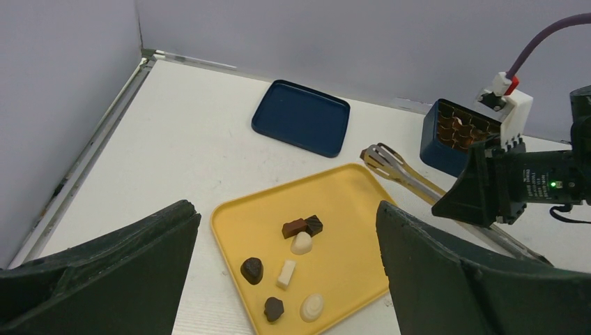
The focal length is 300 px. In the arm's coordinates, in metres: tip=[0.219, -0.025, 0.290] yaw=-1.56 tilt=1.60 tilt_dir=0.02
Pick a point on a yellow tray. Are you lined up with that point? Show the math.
Yellow tray: pixel (339, 195)
Where the gripper would land, going straight down: below the picture
Error right in the picture ≈ 0.150 m
Error up in the picture ≈ 0.232 m
Picture right, in the arm's axes = (cos(yaw), sin(yaw)) = (cos(-1.56), sin(-1.56)) = (0.011, -1.000)
Picture up, in the arm's axes = (-sin(yaw), cos(yaw)) = (1.000, 0.011)
Move = error right * picture right + error up * picture up = 0.150 * (0.011, -1.000) + 0.232 * (1.000, 0.011) = (0.234, -0.147) m
New position = tip + move = (0.219, -0.025) + (0.234, -0.147) = (0.453, -0.172) m
Distance to move = sqrt(0.234^2 + (-0.147)^2) = 0.276 m
Lined up (within 0.02 m)? 0.276 >= 0.02, so no
